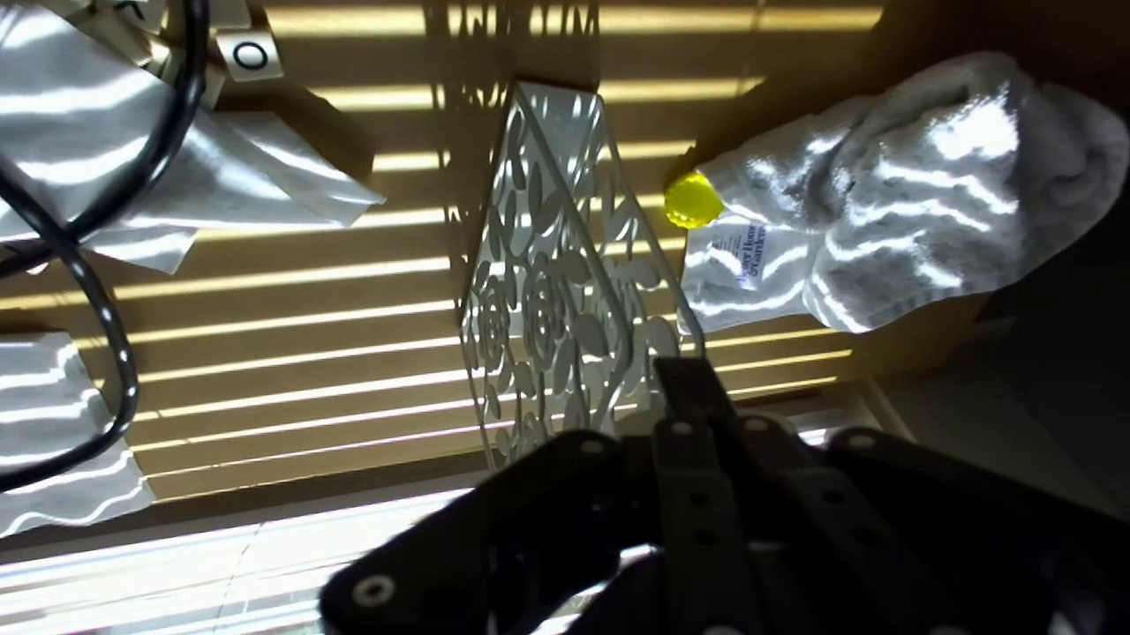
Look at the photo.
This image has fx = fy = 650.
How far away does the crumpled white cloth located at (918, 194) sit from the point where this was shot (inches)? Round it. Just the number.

13

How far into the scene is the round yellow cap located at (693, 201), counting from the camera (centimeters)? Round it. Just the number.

34

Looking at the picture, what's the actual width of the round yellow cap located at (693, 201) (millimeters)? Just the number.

28

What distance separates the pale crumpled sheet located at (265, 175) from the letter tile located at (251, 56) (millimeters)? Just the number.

46

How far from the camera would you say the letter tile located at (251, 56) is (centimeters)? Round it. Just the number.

24

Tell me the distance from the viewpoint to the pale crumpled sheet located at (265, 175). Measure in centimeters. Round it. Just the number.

27

